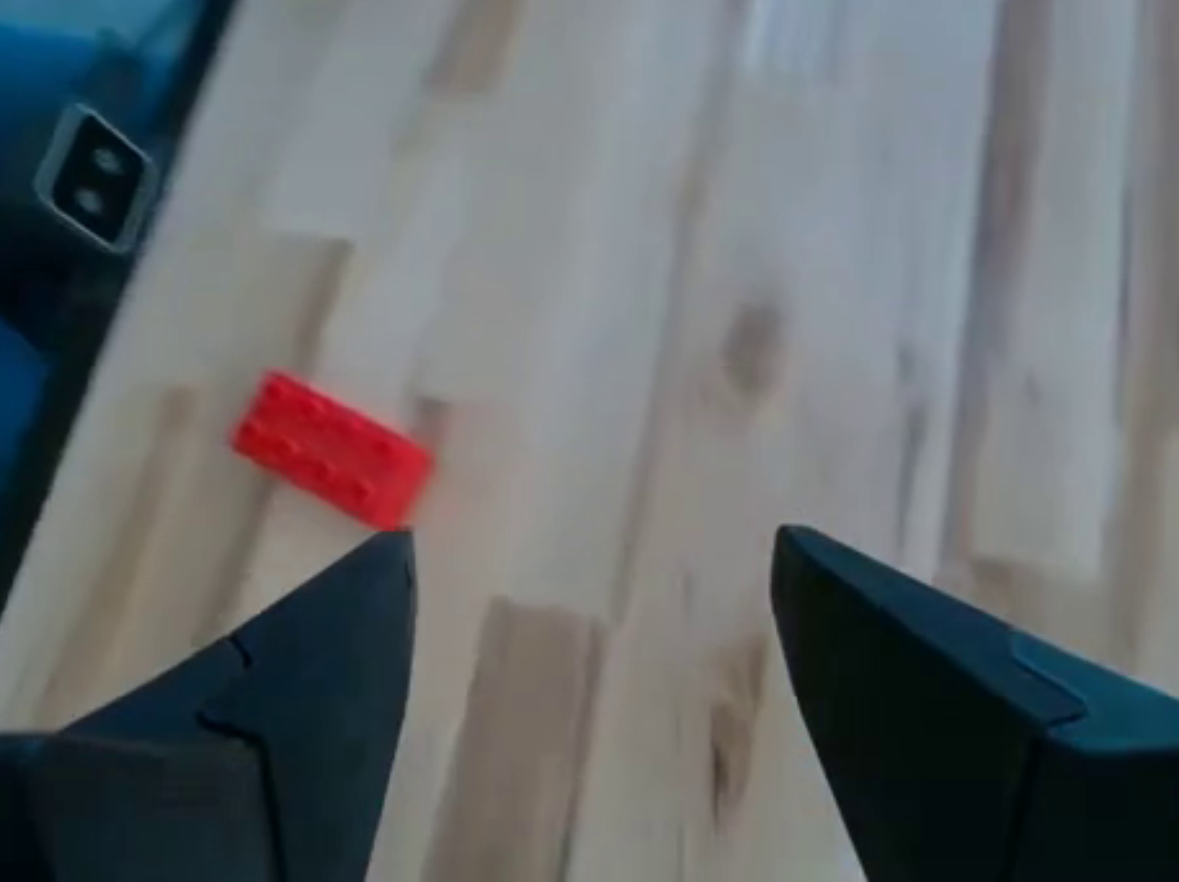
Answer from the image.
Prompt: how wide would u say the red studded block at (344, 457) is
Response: 0.032 metres.

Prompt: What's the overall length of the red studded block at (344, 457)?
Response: 0.066 metres.

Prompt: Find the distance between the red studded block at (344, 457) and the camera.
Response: 0.278 metres.

